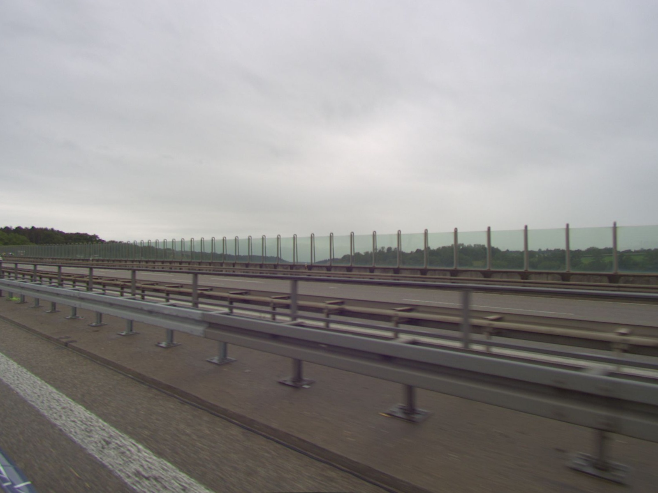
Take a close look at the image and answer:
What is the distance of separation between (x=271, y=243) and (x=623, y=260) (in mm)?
24971

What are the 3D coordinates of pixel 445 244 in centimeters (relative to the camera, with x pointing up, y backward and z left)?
(11, -2590, -723)

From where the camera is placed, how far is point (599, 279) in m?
20.7

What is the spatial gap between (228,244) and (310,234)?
1107 centimetres

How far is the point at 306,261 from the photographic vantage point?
3364 cm

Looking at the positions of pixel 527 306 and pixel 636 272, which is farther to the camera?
pixel 636 272

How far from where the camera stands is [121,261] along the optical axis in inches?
2192

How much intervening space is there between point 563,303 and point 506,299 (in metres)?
2.27

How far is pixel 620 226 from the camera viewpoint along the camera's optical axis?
20349 mm

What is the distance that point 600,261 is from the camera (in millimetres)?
20859

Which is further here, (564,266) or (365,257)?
(365,257)

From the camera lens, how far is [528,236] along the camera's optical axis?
23003mm

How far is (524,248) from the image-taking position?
2301cm

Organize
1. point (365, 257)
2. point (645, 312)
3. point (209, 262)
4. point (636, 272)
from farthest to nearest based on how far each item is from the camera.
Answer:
point (209, 262)
point (365, 257)
point (636, 272)
point (645, 312)

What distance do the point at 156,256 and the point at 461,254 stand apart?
3800cm

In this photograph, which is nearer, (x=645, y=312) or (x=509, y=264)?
(x=645, y=312)

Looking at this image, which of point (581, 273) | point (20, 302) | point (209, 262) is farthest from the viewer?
point (209, 262)

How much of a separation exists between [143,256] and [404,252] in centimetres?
3809

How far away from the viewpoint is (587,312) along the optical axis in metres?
13.9

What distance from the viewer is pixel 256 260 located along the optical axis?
123 ft

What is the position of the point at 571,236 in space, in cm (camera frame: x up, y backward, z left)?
(48, -2166, -1250)

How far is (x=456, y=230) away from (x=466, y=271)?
2.57 metres

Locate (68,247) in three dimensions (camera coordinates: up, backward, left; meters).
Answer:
(-0.12, -70.57, 45.95)
